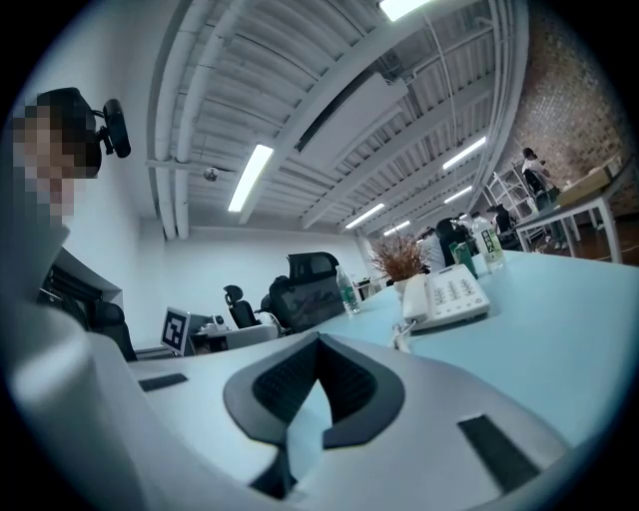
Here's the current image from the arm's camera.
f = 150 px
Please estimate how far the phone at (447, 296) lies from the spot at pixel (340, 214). ~4.50 metres.
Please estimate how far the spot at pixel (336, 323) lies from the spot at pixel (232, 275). ~2.73 metres.
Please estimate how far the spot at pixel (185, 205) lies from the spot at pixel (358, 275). ~4.55 metres.
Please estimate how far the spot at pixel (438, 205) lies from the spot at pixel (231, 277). ~6.17 metres.
